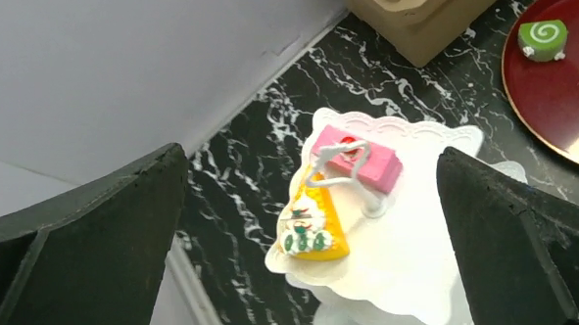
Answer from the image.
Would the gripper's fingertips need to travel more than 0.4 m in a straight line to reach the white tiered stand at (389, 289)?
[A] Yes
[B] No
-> [B]
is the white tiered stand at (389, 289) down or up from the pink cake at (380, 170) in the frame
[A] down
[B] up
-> [A]
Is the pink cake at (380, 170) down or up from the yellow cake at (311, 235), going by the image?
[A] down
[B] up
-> [B]
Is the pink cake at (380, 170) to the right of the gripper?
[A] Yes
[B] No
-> [A]
